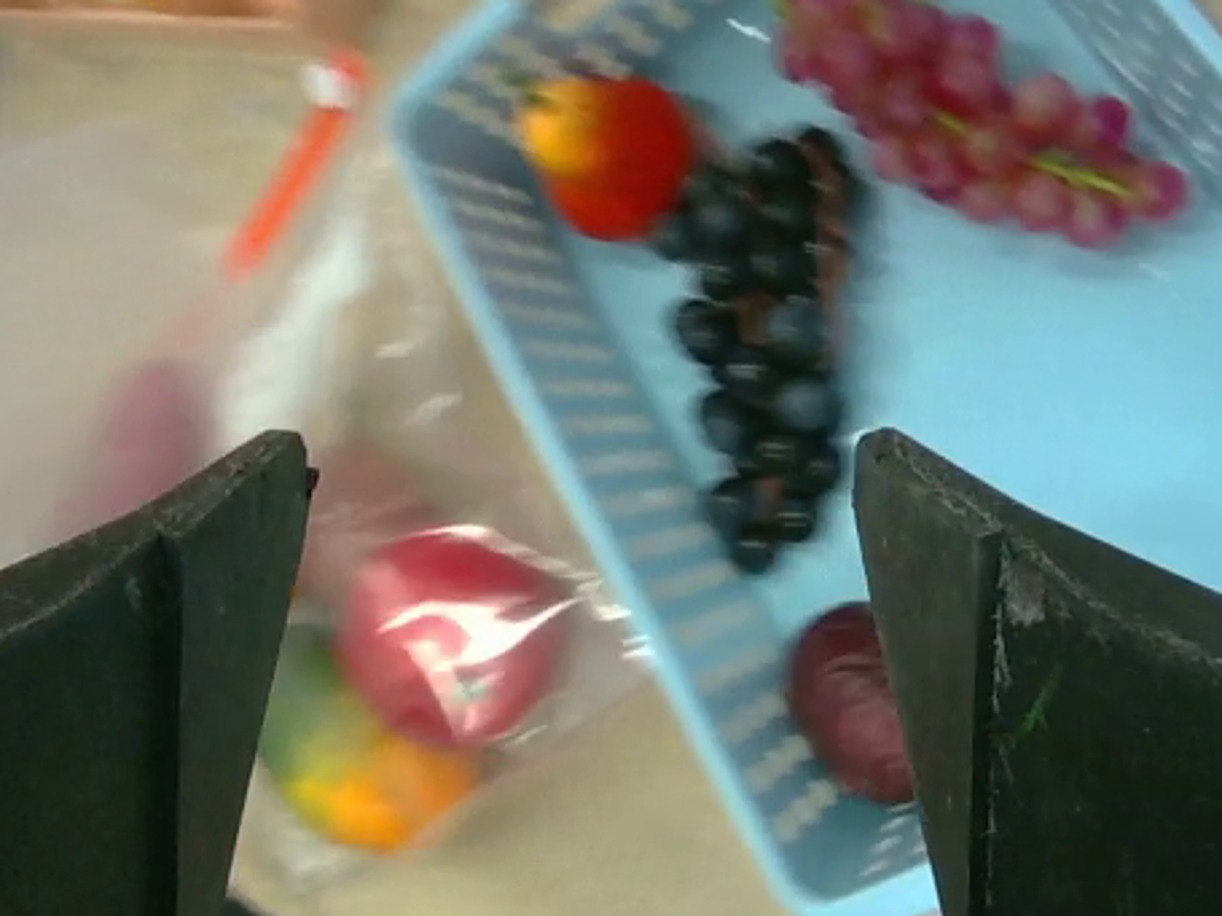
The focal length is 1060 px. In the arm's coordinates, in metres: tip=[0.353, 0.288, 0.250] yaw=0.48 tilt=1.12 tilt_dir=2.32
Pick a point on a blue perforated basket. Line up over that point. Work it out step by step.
Blue perforated basket: at (1204, 396)
Where the gripper would land: (922, 484)
Error right in the picture ≈ 0.085 m
Error up in the picture ≈ 0.025 m
Picture right, in the arm's axes = (cos(yaw), sin(yaw)) = (cos(0.48), sin(0.48)) = (0.887, 0.462)
Picture up, in the arm's axes = (-sin(yaw), cos(yaw)) = (-0.462, 0.887)
Move = error right × picture right + error up × picture up = 0.085 × (0.887, 0.462) + 0.025 × (-0.462, 0.887) = (0.064, 0.061) m
Target = tip + move = (0.353, 0.288) + (0.064, 0.061) = (0.417, 0.349) m
Length of the move = √(0.064² + 0.061²) = 0.088 m
Lined up before the move (within 0.02 m)? 0.088 ≥ 0.02, so no
